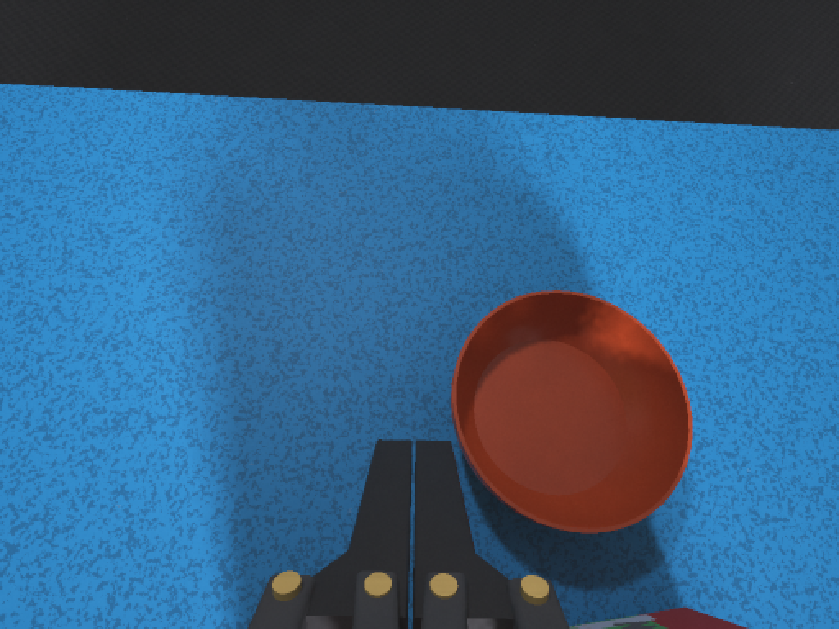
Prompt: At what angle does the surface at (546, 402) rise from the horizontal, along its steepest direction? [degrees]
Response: 0 deg

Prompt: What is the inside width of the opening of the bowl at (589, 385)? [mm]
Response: 81 millimeters

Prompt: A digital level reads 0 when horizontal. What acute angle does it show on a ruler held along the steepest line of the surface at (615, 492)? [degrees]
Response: 51 deg

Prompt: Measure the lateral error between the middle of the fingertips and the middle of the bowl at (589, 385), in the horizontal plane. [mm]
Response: 60 millimeters

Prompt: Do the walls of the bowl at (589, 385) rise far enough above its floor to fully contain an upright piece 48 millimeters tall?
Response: no

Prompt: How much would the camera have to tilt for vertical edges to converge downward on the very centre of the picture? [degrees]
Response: 23 deg

